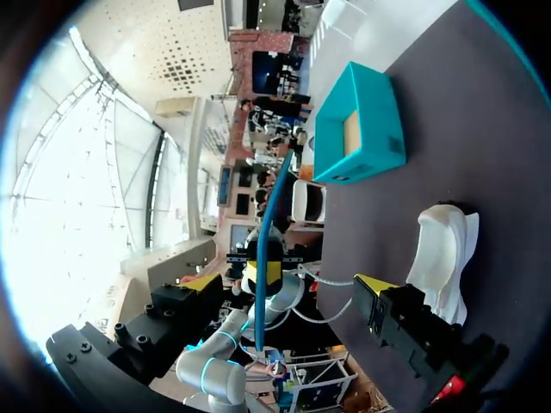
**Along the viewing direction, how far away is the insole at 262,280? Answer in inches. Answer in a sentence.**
Relative to the camera, the insole at 262,280 sits at a depth of 7.1 inches.

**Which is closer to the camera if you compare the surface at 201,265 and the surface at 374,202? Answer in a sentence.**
Looking at the surface at 201,265 and the surface at 374,202, what sits nearer the lens is the surface at 374,202.

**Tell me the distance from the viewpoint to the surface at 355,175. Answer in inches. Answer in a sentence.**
The range from the camera to the surface at 355,175 is 21.8 inches.

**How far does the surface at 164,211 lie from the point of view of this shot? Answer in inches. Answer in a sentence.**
The range from the camera to the surface at 164,211 is 253.0 inches.

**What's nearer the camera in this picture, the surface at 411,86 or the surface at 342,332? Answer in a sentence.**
Comparing how far the surface at 411,86 and the surface at 342,332 are from the camera, the nearer is the surface at 411,86.

